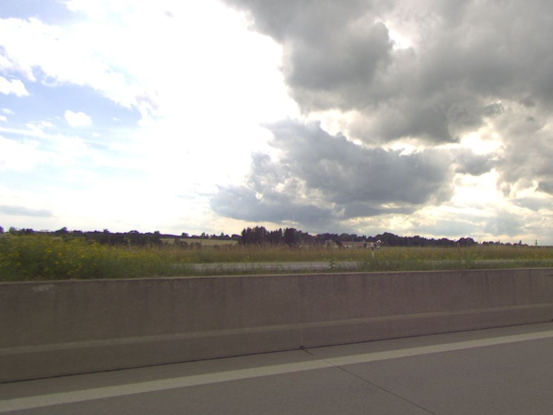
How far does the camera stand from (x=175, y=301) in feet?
18.8

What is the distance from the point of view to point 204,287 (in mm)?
5906

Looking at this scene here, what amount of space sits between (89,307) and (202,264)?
2692 millimetres

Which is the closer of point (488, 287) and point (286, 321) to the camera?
point (286, 321)

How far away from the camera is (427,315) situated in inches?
280

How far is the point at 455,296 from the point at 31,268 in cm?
578

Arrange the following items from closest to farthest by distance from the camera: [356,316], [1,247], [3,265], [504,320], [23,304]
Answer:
[23,304] < [3,265] < [1,247] < [356,316] < [504,320]

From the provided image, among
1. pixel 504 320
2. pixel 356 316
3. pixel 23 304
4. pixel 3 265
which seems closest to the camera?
pixel 23 304

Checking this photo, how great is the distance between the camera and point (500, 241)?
39721 millimetres

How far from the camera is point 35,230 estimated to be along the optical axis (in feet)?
20.5

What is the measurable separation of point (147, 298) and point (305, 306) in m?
1.98

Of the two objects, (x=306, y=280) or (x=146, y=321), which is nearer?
(x=146, y=321)

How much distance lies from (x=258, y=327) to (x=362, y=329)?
5.01 ft

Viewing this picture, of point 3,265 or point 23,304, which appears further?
point 3,265

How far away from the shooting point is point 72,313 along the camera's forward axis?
5296mm

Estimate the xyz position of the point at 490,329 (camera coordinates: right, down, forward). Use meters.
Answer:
(3.23, 1.76, 7.08)

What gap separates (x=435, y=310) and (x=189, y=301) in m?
3.70

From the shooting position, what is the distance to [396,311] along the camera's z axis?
6.93 m

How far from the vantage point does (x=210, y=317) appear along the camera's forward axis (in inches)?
230

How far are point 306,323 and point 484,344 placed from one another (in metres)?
2.36

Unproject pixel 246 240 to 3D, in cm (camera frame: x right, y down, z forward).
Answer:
(-178, 198, 3090)

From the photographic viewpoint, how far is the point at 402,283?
23.2 ft

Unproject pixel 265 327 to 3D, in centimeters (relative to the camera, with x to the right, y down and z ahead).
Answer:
(-12, 140, 601)
